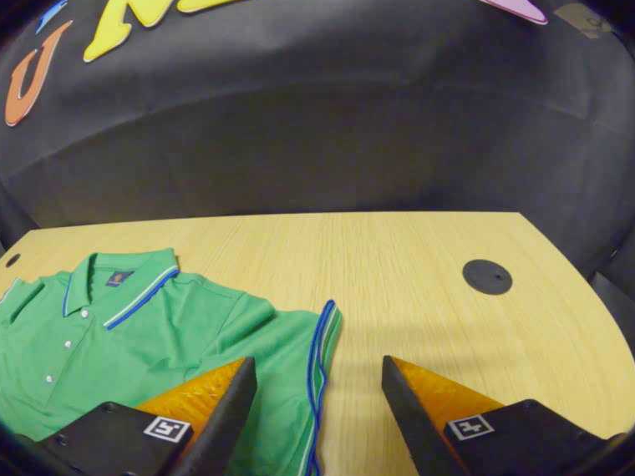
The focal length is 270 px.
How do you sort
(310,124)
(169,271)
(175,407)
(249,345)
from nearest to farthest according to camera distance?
(175,407) → (249,345) → (169,271) → (310,124)

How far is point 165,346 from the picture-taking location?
171 millimetres

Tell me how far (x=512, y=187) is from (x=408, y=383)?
1.160 ft

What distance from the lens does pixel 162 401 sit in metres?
0.079

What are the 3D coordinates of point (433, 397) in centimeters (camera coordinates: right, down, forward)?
(5.0, 7.7, 8.7)

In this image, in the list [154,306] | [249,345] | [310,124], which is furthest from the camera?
[310,124]

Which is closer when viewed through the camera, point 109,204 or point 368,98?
point 368,98

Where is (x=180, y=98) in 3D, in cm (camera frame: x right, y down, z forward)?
(-16.5, -19.4, 25.4)

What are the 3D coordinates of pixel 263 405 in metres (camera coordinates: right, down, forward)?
(-0.033, 0.116, 0.131)

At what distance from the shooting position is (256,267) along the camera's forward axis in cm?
25.6

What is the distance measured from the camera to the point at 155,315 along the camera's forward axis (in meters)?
0.205

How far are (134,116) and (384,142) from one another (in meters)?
0.333

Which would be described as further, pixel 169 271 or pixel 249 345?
pixel 169 271

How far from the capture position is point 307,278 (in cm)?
23.8

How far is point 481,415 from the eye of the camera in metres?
0.060

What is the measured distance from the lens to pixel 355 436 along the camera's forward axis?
109 mm

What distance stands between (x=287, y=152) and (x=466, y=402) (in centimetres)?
31.3

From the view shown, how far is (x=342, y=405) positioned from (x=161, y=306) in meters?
0.187

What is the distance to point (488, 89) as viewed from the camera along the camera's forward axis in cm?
22.5

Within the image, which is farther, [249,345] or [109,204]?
[109,204]

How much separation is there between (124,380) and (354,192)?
1.101ft

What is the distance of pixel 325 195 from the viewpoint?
0.345m

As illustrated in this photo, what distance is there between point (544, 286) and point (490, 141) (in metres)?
0.210
